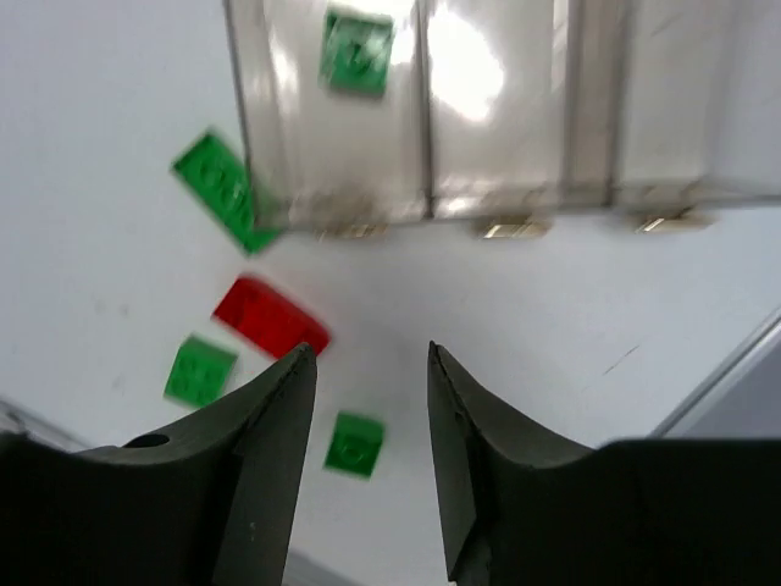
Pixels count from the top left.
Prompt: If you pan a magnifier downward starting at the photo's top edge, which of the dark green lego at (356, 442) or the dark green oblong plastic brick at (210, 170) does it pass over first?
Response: the dark green oblong plastic brick

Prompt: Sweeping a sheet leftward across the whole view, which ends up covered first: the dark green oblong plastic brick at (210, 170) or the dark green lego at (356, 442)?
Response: the dark green lego

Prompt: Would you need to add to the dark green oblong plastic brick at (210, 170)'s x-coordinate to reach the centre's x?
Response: yes

